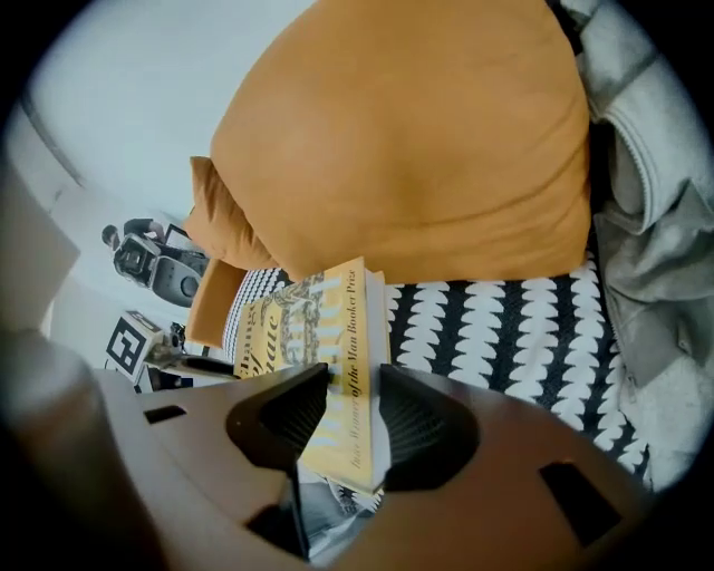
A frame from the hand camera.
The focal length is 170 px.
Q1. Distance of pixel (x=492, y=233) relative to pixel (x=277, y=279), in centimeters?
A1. About 49.7 cm apart.

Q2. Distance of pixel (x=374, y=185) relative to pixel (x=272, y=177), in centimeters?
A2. About 12.8 cm apart.

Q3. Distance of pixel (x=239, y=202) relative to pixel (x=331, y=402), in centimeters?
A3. About 32.1 cm apart.

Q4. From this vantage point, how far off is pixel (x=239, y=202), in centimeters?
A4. 24.0 cm or so.

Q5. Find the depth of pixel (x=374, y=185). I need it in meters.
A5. Depth: 0.138 m.

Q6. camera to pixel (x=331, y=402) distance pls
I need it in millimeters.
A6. Its depth is about 99 mm.

